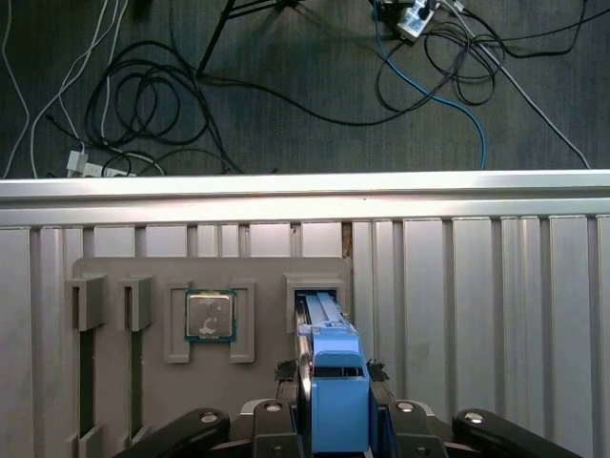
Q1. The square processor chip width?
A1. About 36 mm

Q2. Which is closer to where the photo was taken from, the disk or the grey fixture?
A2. The disk

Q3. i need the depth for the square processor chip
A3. About 268 mm

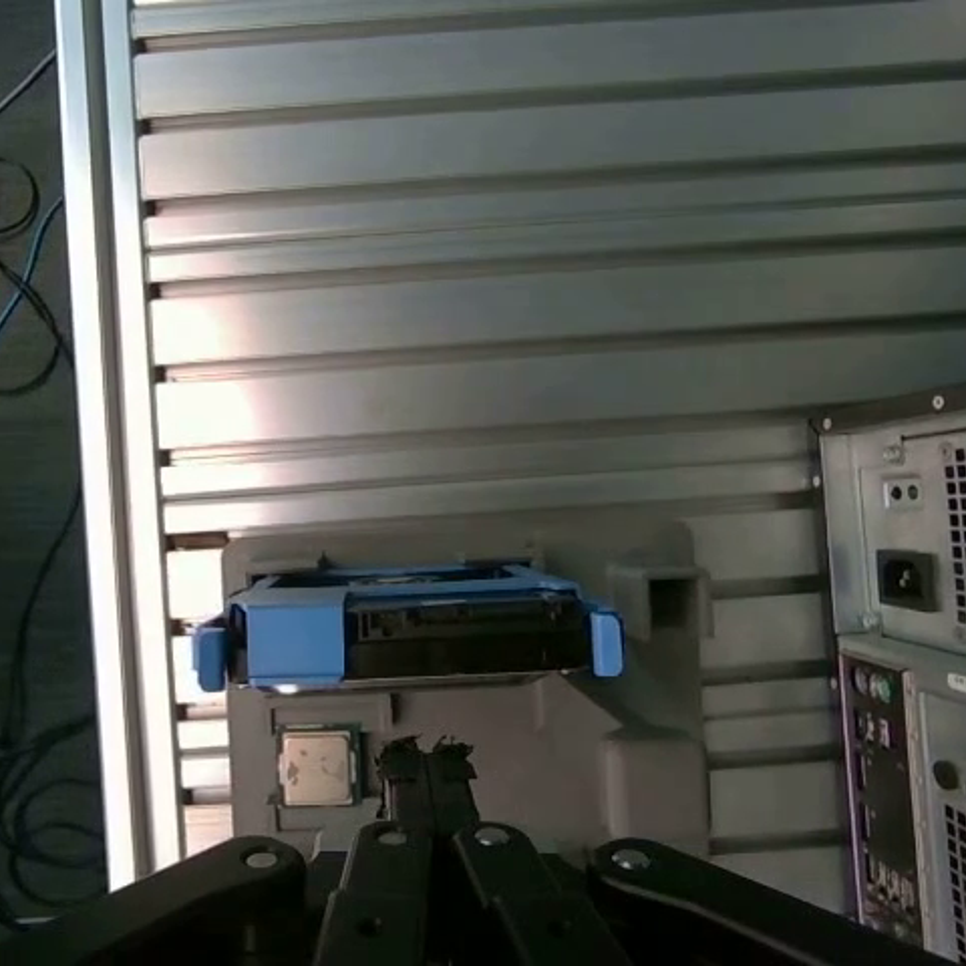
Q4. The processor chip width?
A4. About 36 mm

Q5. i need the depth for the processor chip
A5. About 351 mm

